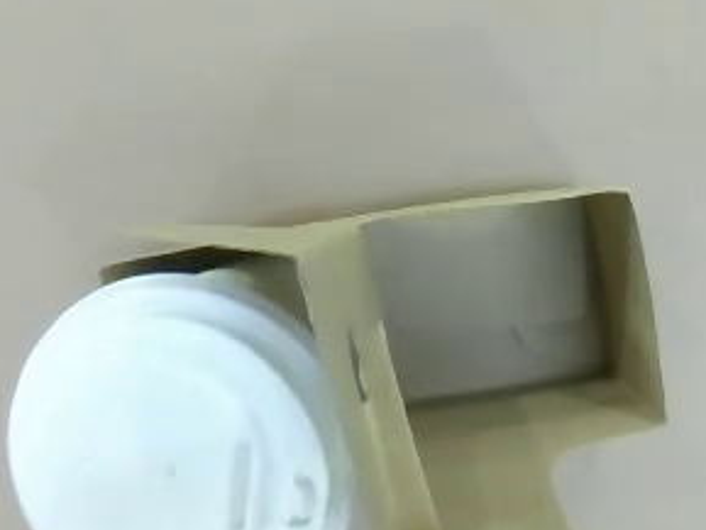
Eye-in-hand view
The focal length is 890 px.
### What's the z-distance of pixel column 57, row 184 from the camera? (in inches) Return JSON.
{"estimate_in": 15.4}

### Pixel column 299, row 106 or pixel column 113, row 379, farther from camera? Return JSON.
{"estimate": "pixel column 299, row 106"}

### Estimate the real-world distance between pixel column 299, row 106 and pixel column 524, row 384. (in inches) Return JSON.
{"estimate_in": 6.2}

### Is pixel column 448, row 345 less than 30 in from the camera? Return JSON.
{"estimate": true}

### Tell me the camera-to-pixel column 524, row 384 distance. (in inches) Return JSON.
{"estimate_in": 15.0}

